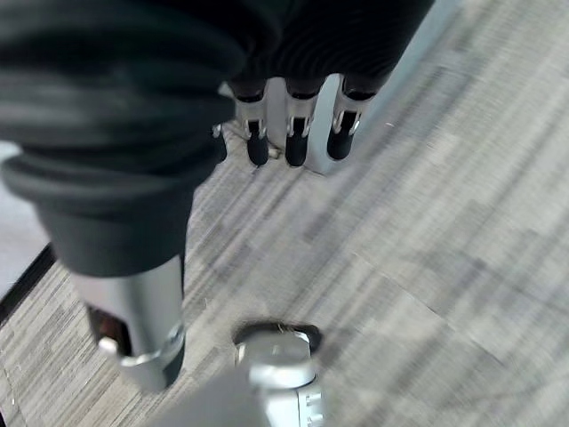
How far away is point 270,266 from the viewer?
0.660 metres

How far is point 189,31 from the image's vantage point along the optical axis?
4.4cm

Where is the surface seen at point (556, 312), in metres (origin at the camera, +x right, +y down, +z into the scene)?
(0.492, 0.147, 0.477)

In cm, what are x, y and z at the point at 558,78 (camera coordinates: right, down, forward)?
(59.4, -30.7, 56.4)

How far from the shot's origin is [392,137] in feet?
2.104

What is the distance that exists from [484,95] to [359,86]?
0.688m

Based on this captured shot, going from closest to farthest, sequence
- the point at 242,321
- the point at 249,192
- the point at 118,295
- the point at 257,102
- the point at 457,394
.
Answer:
the point at 118,295 < the point at 257,102 < the point at 457,394 < the point at 242,321 < the point at 249,192

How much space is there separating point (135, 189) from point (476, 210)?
664 millimetres

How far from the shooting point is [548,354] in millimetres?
467

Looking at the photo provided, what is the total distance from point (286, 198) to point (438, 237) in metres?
0.335

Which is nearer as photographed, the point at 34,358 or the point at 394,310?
the point at 394,310

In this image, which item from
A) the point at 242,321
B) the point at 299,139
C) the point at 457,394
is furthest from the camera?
the point at 242,321

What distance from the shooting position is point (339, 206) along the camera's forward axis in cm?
64.2

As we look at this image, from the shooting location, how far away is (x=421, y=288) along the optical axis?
551mm

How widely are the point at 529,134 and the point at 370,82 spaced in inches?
26.62

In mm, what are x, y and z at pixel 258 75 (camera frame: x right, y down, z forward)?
(-4, -45, 83)

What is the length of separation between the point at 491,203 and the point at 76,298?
107.0 cm

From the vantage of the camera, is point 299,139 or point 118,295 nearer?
point 118,295

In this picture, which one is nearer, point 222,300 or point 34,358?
point 222,300

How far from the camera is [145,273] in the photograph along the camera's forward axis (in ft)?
0.197

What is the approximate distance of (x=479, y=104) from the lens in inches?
23.66

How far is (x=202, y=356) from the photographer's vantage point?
0.660 meters

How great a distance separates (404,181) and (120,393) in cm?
84.7
